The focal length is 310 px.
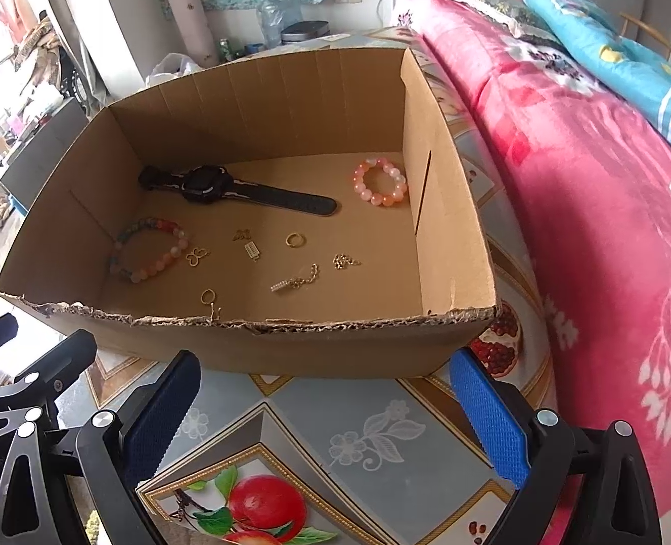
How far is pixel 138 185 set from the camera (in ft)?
0.965

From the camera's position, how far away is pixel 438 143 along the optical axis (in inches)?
5.75

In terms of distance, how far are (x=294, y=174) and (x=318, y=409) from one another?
210 millimetres

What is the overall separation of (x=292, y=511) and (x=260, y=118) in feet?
1.036

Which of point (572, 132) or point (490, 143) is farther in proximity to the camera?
point (490, 143)

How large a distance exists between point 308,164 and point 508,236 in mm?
199

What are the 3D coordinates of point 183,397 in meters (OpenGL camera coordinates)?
(-0.049, -0.041, -0.087)

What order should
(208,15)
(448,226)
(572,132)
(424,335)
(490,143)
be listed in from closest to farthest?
1. (424,335)
2. (448,226)
3. (572,132)
4. (490,143)
5. (208,15)

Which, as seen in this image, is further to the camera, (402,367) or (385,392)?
(385,392)

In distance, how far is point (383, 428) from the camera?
0.175 metres

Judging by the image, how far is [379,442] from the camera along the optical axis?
0.171 metres

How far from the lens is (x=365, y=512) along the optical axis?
0.485ft

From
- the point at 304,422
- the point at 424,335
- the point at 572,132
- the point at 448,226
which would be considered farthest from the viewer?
the point at 572,132

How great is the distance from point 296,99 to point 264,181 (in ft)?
0.279

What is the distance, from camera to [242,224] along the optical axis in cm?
26.2

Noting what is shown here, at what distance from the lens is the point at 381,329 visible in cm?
9.5

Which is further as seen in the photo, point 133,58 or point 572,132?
point 133,58

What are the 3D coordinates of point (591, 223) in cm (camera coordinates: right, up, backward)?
(22.5, 4.2, -20.2)

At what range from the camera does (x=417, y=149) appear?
0.205 meters

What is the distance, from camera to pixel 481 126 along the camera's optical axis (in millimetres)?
350

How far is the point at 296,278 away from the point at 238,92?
175 mm

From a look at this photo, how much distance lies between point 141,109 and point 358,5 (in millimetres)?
1997

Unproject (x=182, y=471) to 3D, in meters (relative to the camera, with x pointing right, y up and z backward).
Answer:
(-0.106, -0.140, -0.165)
